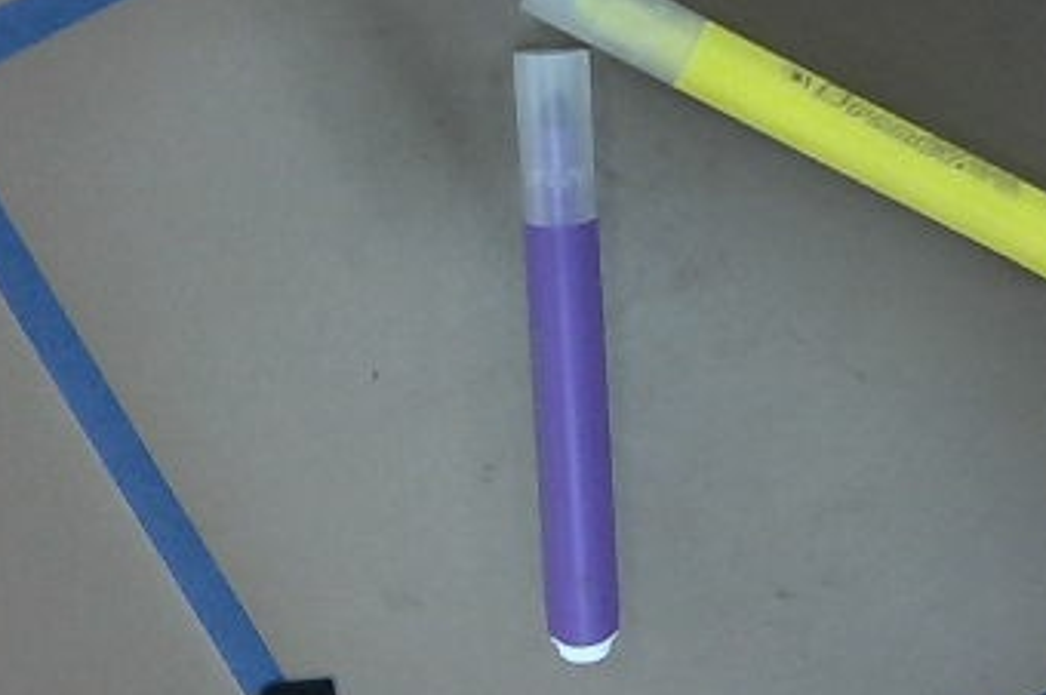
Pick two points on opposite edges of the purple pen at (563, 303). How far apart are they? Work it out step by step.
True size: about 13.4 cm
Opposite edges: (550, 52), (584, 663)
Size in pixels = sqrt((584 - 550)^2 + (663 - 52)^2) = 612 px
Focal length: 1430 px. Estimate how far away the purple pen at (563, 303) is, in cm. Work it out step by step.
Depth = focal length * true size / size in pixels = 1430 * 13.4 / 612 = 31.3 cm
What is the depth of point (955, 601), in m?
0.318
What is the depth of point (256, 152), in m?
0.296
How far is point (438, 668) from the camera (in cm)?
31.8
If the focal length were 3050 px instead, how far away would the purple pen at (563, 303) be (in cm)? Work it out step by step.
Depth = focal length * true size / size in pixels = 3050 * 13.4 / 612 = 66.8 cm
